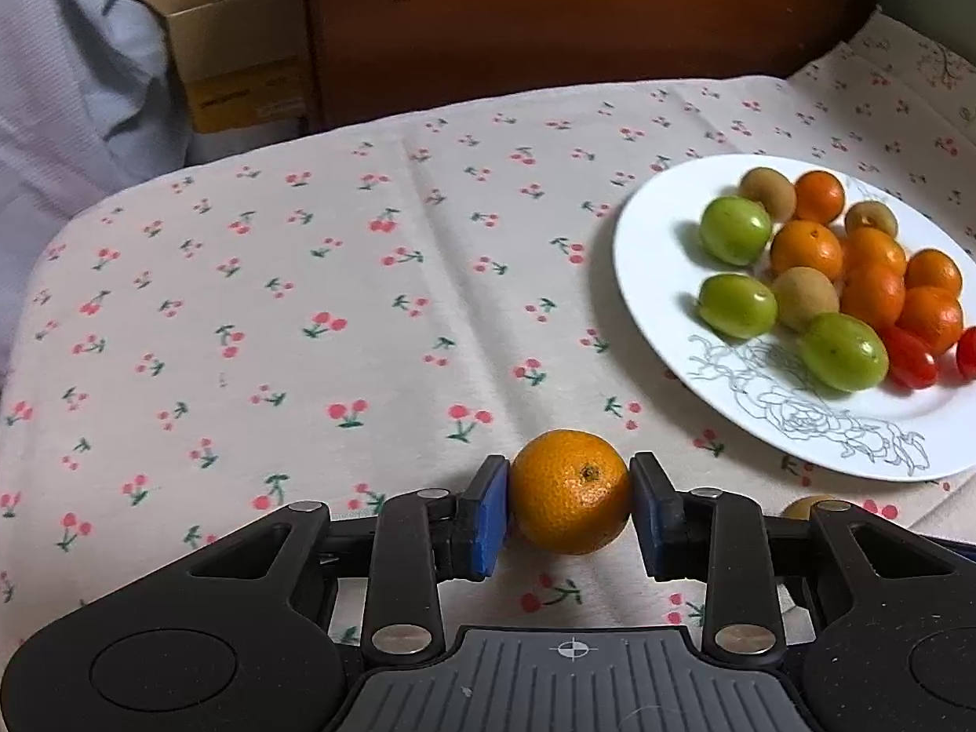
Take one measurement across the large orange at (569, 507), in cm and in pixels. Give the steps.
Real span ≈ 3.1 cm
Edges: (569, 430), (569, 554)
Span in pixels = 554 - 430 = 124 px
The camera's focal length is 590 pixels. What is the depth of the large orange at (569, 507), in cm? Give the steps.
Depth = focal length · real span / span in pixels = 590 · 3.1 / 124 = 14.8 cm
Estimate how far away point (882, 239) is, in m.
0.245
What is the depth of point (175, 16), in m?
0.370
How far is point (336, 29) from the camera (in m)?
0.330
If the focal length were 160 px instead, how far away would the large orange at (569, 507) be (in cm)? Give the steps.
Depth = focal length · real span / span in pixels = 160 · 3.1 / 124 = 4.0 cm
